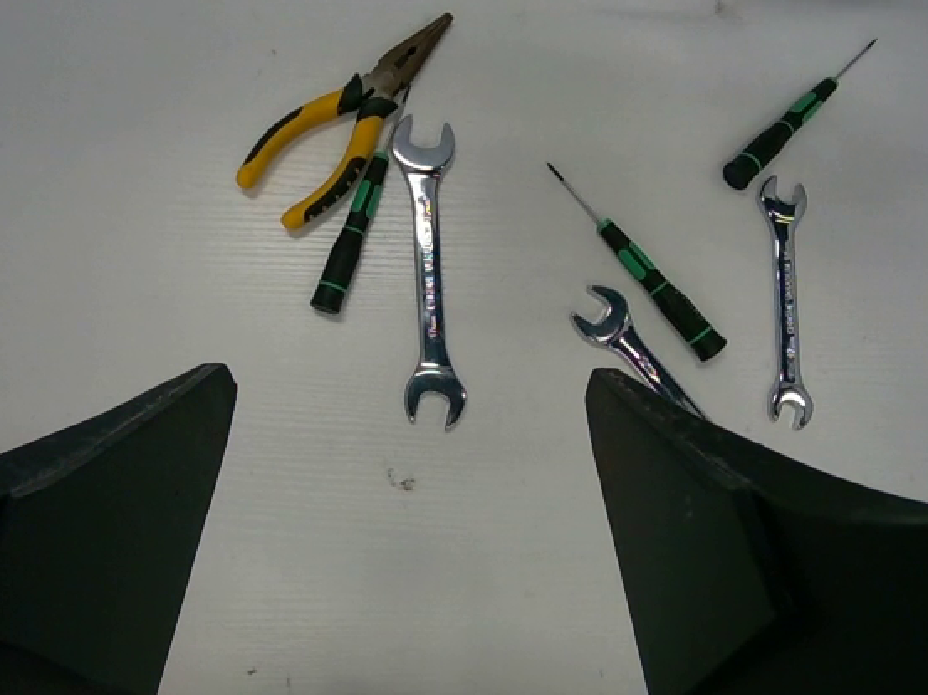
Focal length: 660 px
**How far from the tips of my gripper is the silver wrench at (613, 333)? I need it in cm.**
24.8 centimetres

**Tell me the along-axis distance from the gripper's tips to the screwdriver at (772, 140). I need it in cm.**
24.1 centimetres

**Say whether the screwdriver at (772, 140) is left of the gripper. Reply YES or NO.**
NO

